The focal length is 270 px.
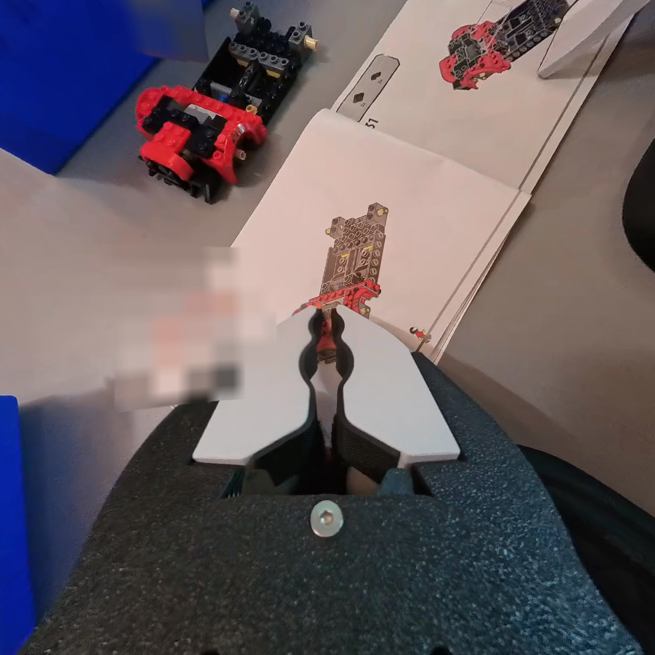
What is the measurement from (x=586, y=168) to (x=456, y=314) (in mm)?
109

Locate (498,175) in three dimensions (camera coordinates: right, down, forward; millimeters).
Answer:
(94, -84, 151)

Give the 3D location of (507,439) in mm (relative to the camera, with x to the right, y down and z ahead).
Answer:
(44, 27, 67)

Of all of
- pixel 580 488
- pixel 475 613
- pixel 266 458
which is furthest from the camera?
pixel 580 488

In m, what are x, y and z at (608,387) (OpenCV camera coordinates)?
(0.130, 0.028, 0.127)

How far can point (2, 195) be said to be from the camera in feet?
0.62

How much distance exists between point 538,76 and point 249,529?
254mm

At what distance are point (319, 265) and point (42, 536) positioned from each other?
7.93 inches

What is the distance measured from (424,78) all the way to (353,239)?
0.12 m

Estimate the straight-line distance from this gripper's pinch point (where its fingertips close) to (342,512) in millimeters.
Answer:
103

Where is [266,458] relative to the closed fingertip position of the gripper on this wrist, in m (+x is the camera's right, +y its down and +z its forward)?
(-0.014, 0.040, -0.079)

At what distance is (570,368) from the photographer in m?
0.13

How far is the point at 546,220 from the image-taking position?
0.14 metres

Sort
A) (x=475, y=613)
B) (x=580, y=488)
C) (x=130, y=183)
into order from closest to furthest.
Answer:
(x=475, y=613)
(x=580, y=488)
(x=130, y=183)

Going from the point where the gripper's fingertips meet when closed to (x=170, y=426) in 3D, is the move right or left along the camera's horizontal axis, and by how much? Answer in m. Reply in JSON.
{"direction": "left", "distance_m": 0.040}

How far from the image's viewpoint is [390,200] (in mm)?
156

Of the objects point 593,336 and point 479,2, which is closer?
point 593,336

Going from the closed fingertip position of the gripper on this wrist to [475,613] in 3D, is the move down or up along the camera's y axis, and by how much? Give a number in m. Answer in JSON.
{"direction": "down", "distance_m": 0.050}

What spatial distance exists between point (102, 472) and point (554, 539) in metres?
0.19

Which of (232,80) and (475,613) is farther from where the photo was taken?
(232,80)

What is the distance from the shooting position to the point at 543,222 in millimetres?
145

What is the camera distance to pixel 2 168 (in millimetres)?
195

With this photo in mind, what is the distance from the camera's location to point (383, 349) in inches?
3.81

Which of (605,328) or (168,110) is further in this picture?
(168,110)

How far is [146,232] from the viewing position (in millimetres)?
172

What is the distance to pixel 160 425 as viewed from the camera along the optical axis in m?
0.07

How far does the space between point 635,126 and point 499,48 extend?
0.293ft
